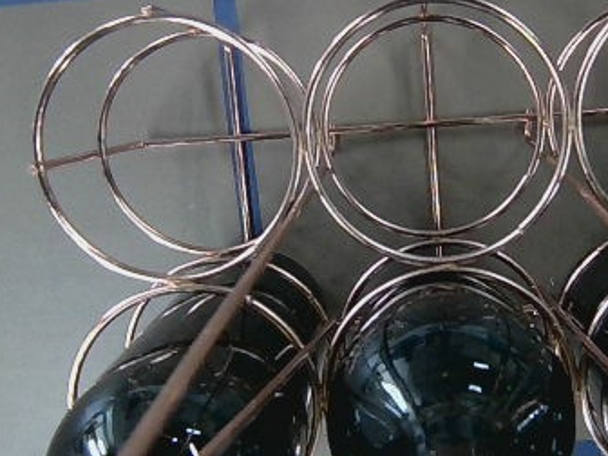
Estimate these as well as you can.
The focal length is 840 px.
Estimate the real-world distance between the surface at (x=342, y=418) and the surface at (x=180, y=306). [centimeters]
About 8.1cm.
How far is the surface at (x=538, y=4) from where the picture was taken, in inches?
About 14.4in.
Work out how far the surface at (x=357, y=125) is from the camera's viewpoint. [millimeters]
About 382mm.
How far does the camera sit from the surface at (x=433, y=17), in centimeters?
About 36.9cm.
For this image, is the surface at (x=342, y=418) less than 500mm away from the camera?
Yes.
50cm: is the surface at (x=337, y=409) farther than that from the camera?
No.
